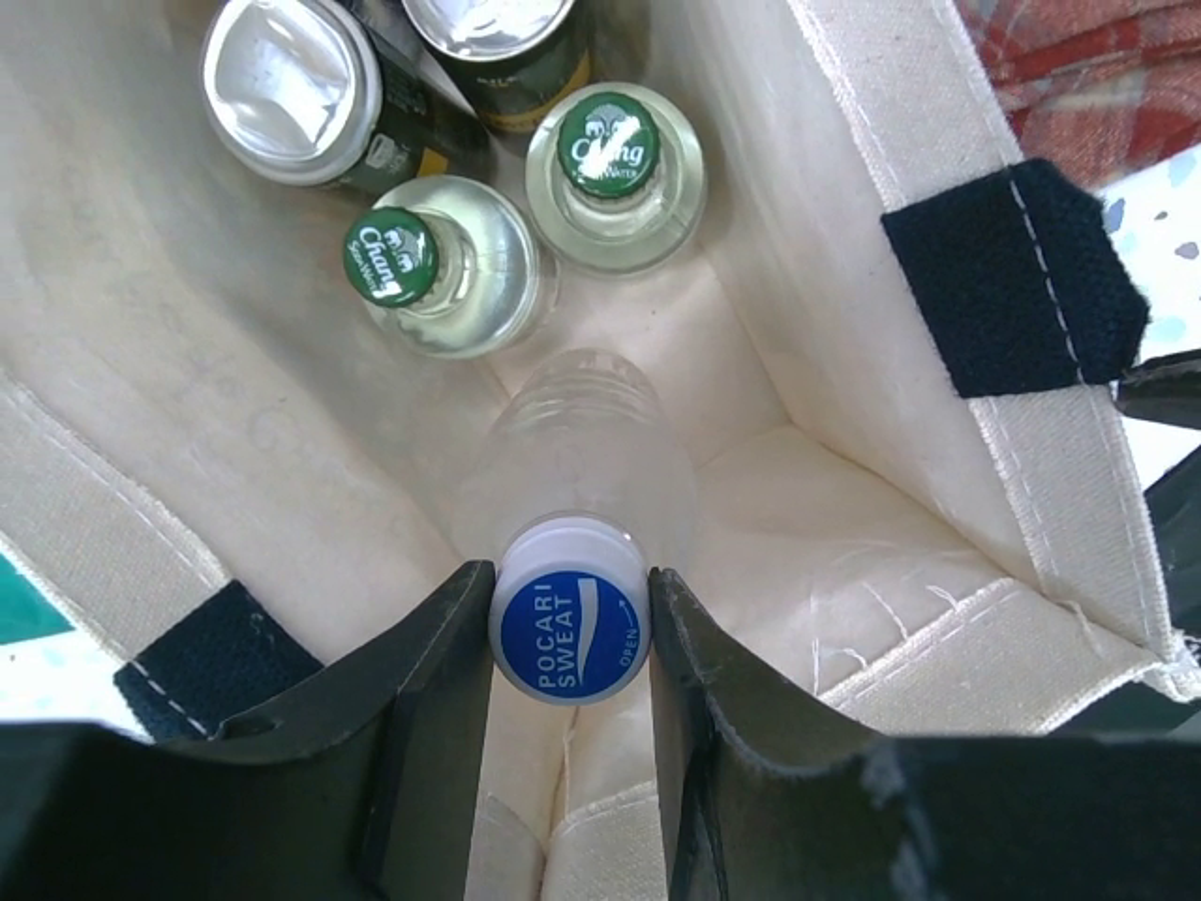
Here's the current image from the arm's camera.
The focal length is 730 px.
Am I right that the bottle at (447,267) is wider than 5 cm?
yes
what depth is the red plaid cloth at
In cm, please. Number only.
31.9
